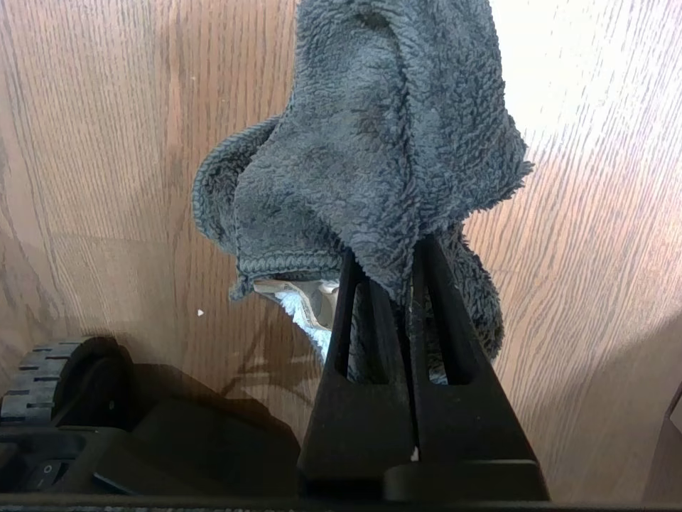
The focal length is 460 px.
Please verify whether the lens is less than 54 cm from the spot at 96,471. yes
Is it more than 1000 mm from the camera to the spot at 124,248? no
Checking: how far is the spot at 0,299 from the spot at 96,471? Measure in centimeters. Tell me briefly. The Euclidean distance from the spot at 0,299 to the spot at 96,471 measures 30.9 cm.
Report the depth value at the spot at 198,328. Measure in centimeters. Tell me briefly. Looking through the camera, the spot at 198,328 is about 54.2 cm away.
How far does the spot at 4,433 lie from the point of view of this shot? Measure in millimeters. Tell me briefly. The spot at 4,433 sits 383 mm from the camera.
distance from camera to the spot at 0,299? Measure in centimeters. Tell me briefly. In this image, the depth of the spot at 0,299 is roughly 53.4 cm.
